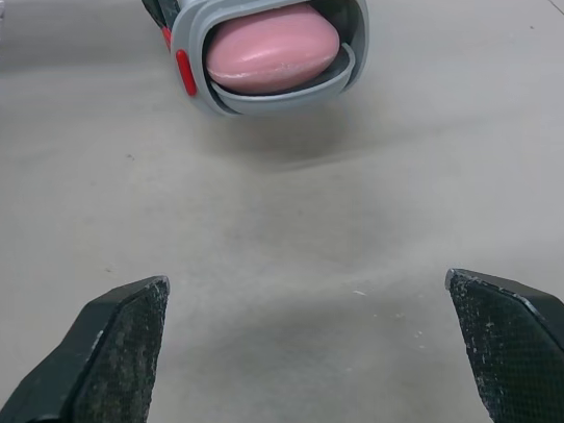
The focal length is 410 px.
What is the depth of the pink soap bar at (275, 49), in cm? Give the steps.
Physical size ≈ 4.7 cm
Opposite edges: (206, 66), (338, 35)
Apparent size = √((338 - 206)² + (66 - 35)²) = 136 px
Depth = focal length × physical size / apparent size = 410 × 4.7 / 136 = 14.2 cm
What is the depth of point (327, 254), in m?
0.167
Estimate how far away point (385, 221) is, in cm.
17.5
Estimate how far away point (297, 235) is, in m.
0.172
